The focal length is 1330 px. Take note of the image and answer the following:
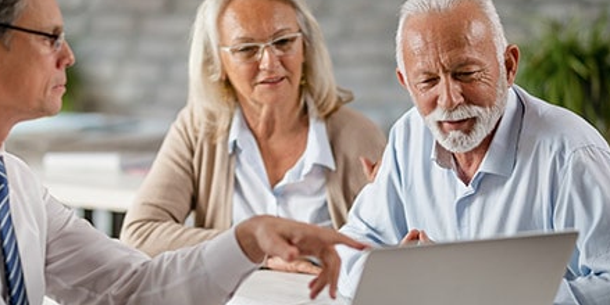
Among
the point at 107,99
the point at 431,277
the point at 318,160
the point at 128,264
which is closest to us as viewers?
the point at 431,277

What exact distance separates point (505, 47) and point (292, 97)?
957 mm

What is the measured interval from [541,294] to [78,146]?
146 inches

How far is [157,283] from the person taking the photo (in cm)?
219

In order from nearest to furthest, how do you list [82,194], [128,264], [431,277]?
[431,277], [128,264], [82,194]

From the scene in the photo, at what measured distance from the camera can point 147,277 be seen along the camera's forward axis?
2217 millimetres

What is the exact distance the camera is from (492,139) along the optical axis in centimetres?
244

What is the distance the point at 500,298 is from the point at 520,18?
3.74 meters

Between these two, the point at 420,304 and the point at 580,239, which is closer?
the point at 420,304

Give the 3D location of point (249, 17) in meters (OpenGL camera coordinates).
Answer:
(-0.14, 0.34, -3.32)

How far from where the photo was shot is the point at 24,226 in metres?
2.12

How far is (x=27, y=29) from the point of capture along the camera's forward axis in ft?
6.61

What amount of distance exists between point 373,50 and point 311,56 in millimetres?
2656

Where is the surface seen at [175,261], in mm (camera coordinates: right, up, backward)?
(-216, -182, -2215)

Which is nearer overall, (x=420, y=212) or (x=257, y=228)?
(x=257, y=228)

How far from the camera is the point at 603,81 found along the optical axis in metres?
4.78

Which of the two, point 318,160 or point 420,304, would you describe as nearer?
point 420,304

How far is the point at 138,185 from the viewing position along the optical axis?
13.0 ft

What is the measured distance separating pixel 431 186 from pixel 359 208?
0.22 metres

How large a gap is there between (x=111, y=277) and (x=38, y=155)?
2.93 m

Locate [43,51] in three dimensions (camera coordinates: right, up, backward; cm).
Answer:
(-40, 15, -203)

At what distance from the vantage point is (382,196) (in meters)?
2.65

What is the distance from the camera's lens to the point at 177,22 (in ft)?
21.3
